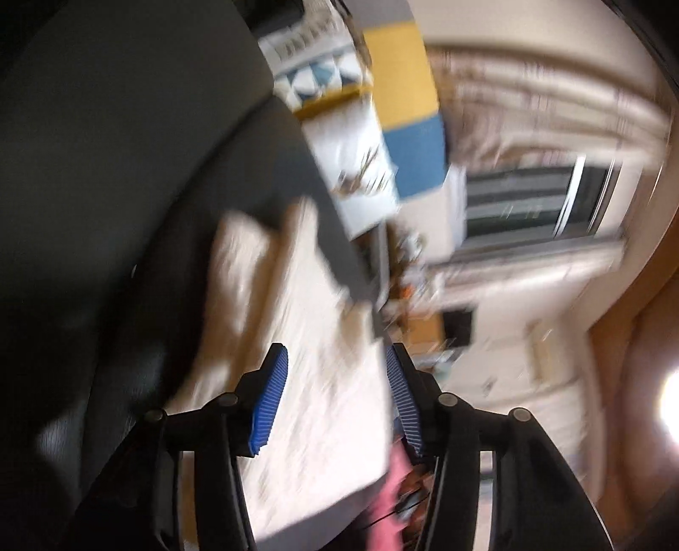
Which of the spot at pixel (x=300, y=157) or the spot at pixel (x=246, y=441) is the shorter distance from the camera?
The spot at pixel (x=246, y=441).
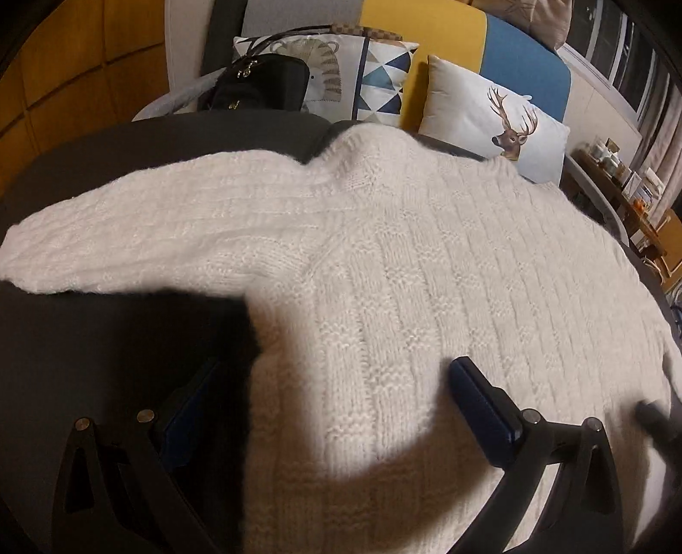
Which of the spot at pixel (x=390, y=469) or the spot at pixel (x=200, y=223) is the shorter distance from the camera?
The spot at pixel (x=390, y=469).
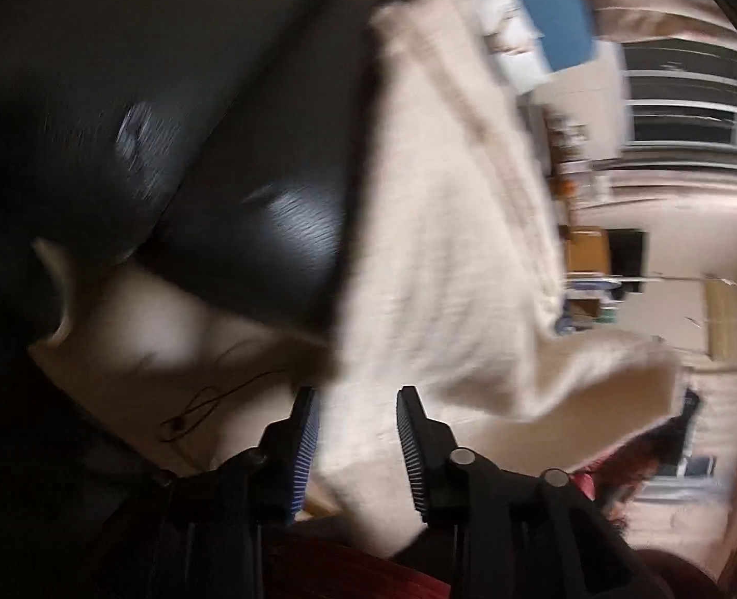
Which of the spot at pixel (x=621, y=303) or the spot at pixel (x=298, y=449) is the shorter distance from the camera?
The spot at pixel (x=298, y=449).
